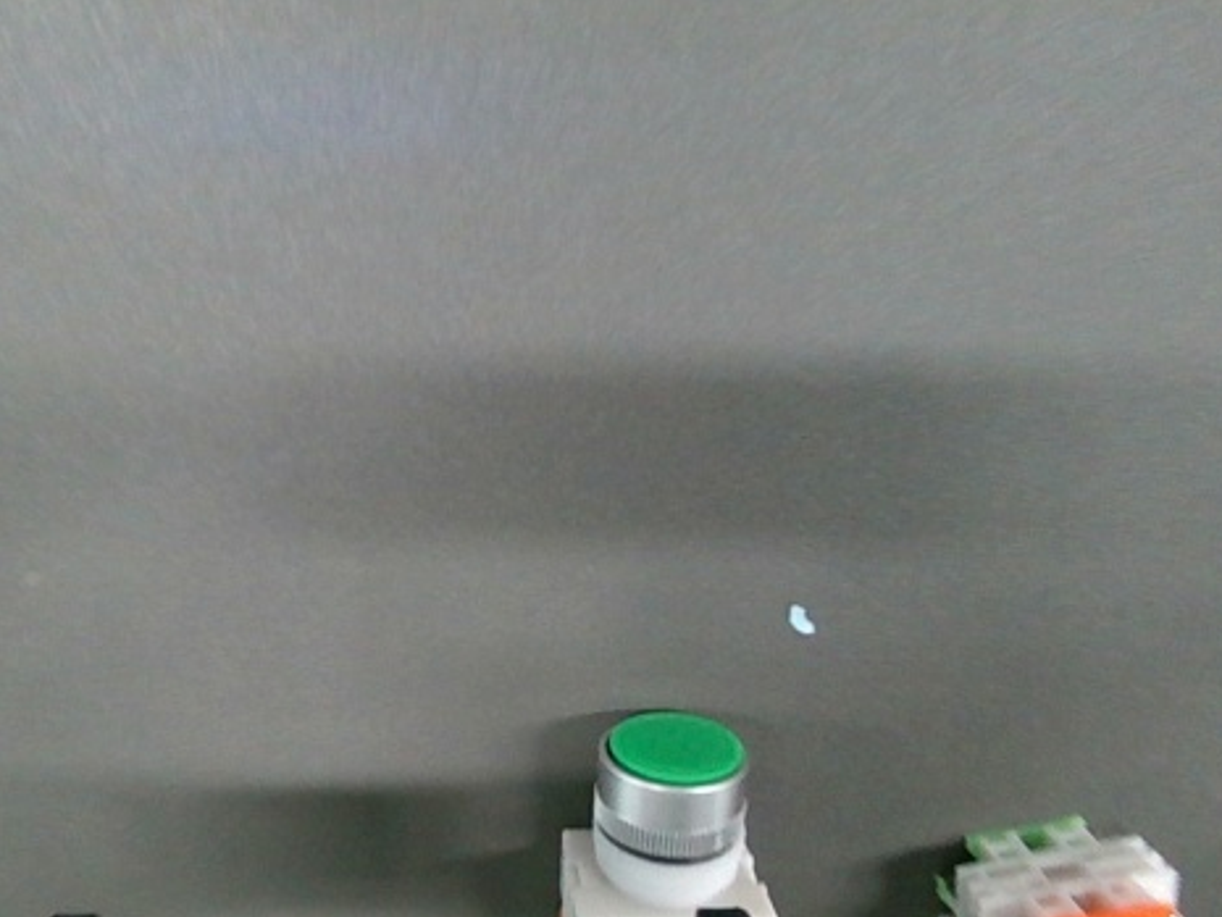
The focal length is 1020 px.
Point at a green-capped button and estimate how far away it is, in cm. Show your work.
Location: (666, 747)
Opposite edges: (608, 748), (742, 748)
Size in the image = 742 - 608 = 134 px
Real size: about 2.5 cm
Depth = focal length * real size / size in the image = 1020 * 2.5 / 134 = 19.0 cm
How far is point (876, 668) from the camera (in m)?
0.196
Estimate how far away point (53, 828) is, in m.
0.206
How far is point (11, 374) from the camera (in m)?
0.173
